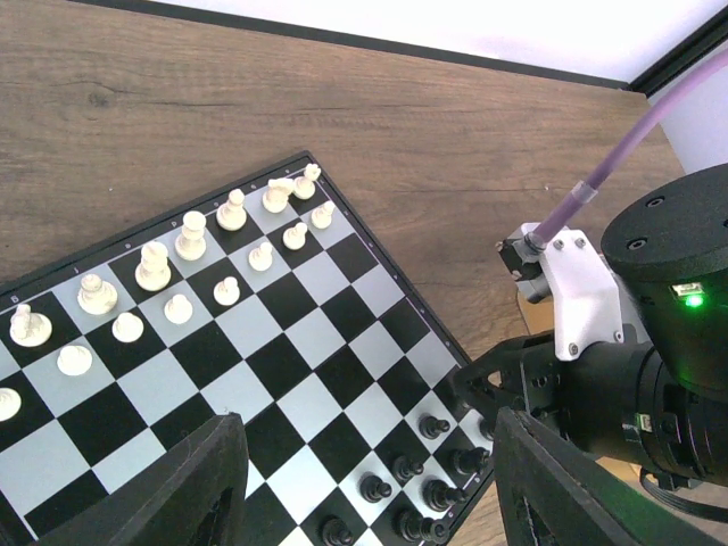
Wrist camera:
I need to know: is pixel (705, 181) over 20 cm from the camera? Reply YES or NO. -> NO.
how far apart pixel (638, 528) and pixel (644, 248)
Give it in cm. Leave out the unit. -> 11.3
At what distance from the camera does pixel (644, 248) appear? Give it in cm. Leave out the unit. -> 14.1
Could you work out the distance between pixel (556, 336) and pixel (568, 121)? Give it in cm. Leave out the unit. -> 44.0
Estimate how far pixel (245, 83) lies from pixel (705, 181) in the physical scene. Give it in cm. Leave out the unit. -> 34.6
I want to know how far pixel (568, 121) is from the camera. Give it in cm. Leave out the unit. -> 56.5
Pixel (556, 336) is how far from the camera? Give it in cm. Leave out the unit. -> 22.4
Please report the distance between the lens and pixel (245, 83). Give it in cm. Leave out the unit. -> 38.0
